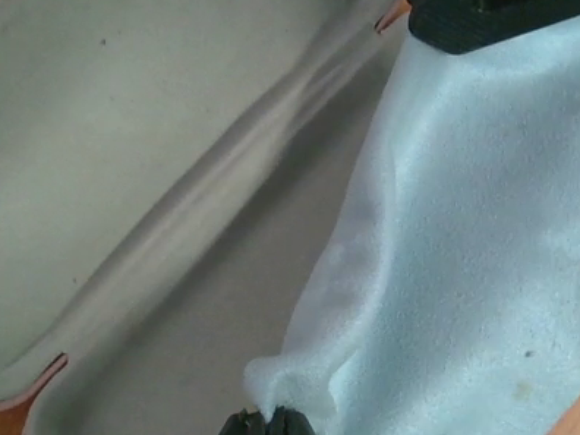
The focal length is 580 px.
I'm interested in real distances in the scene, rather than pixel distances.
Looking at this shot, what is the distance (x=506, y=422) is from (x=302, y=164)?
8.0cm

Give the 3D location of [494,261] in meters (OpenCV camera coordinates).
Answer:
(0.044, 0.010, 0.126)

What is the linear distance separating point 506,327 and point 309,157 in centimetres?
6.5

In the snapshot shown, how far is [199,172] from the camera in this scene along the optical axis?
151 mm

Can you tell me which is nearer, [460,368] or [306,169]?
[460,368]

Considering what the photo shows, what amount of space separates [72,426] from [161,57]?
0.310ft

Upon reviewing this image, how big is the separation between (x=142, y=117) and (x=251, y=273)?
0.049 m

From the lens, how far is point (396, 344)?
0.117 metres

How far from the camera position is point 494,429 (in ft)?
0.414

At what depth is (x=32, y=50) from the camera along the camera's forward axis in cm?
12.9

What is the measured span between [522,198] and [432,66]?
1.38 inches

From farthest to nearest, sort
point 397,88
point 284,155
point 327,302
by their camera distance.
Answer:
point 284,155
point 397,88
point 327,302

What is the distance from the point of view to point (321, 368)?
9.4 centimetres

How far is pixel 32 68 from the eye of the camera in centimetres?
13.0

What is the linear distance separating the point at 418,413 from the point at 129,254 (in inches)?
3.13

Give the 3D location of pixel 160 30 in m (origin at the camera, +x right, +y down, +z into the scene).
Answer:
(-0.033, -0.048, 0.146)

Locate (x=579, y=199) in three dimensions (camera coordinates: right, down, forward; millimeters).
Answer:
(64, -4, 131)

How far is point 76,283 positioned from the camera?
0.464ft

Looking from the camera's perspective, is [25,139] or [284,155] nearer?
[25,139]

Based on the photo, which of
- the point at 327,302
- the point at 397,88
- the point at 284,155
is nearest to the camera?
the point at 327,302

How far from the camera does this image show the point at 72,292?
0.462ft

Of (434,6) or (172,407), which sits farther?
(172,407)

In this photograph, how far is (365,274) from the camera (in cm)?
10.5
